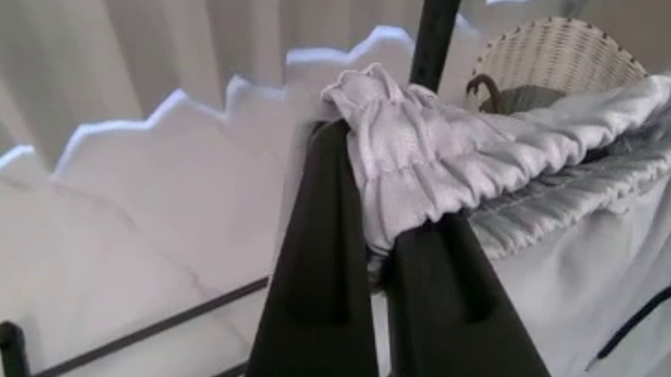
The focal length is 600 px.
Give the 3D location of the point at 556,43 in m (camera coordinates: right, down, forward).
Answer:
(0.401, -0.265, 1.078)

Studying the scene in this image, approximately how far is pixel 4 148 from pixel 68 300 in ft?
1.40

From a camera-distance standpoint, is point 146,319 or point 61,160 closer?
point 146,319

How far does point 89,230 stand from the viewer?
1.26 m

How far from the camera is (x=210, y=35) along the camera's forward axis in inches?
50.69

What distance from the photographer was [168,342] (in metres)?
1.13

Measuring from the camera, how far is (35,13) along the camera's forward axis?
1.13 m

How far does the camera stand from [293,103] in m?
1.51

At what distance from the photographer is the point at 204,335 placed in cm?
114.2

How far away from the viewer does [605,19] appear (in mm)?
1588

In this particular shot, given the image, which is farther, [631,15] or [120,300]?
[631,15]

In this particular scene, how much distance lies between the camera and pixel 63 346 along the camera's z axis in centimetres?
111.8

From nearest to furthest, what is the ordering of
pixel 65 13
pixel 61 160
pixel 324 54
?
1. pixel 65 13
2. pixel 61 160
3. pixel 324 54

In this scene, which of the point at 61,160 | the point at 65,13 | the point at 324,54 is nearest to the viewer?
the point at 65,13

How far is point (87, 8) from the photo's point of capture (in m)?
1.15

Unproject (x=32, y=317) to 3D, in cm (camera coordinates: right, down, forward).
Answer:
(-59.3, 25.2, 114.9)

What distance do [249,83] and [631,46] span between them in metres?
1.00

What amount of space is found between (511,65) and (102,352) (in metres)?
0.92

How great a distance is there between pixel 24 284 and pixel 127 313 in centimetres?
23.0

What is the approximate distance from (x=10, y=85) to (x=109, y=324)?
1.729ft

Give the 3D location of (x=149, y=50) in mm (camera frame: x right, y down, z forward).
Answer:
(-420, -312, 1310)

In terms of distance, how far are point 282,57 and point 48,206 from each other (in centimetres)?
64.2
